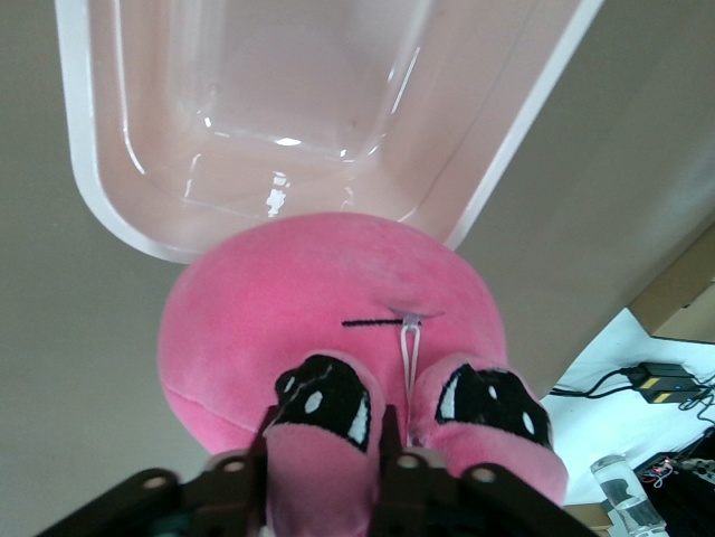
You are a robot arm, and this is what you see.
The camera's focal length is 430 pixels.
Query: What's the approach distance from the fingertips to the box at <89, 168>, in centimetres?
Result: 6.6
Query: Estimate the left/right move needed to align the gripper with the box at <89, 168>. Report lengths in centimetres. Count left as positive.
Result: +12.5
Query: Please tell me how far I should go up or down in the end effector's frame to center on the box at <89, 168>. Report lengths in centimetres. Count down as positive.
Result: -10.4
